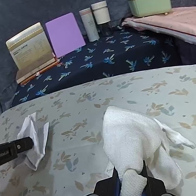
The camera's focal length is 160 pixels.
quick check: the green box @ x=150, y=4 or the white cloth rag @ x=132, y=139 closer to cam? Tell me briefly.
It's the white cloth rag.
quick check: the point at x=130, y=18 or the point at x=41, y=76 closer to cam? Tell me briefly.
It's the point at x=41, y=76.
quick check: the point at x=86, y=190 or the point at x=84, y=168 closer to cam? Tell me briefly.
It's the point at x=86, y=190.
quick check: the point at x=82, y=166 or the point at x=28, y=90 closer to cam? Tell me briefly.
It's the point at x=82, y=166.
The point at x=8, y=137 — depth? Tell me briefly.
14.2 inches from the camera.
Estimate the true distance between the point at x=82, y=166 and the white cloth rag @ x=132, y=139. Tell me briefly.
Approximately 4.9 inches.
